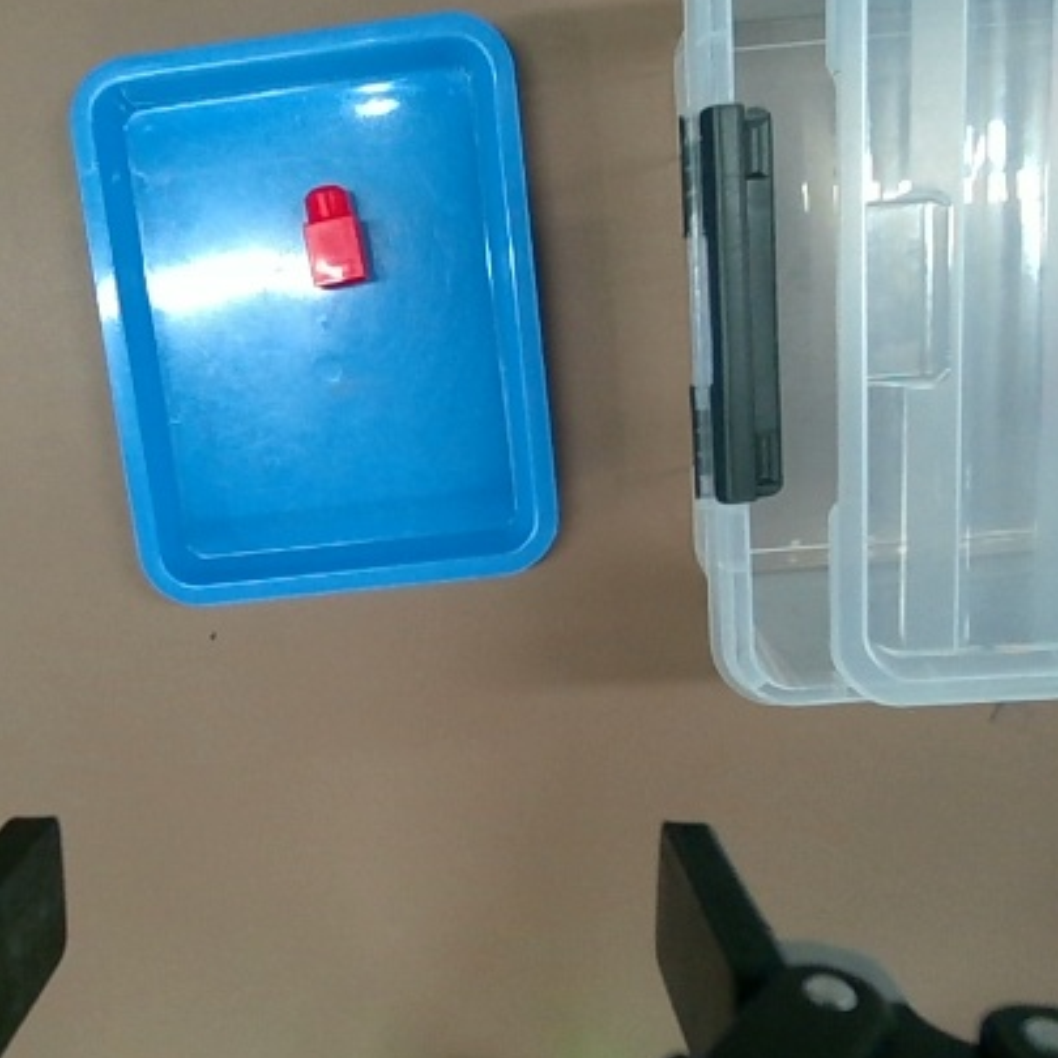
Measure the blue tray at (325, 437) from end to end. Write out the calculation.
Physical size ≈ 32.8 cm
Opposite edges: (286, 36), (344, 590)
Size in the image = √((344 − 286)² + (590 − 36)²) = 557 px
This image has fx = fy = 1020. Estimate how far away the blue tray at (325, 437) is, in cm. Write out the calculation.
Distance from the camera = focal length × physical size ÷ size in the image = 1020 × 32.8 ÷ 557 = 60.1 cm
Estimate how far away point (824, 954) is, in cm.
69.0
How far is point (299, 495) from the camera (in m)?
0.65
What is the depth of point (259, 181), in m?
0.62
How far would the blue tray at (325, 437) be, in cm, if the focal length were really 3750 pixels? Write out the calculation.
Distance from the camera = focal length × physical size ÷ size in the image = 3750 × 32.8 ÷ 557 = 220.8 cm
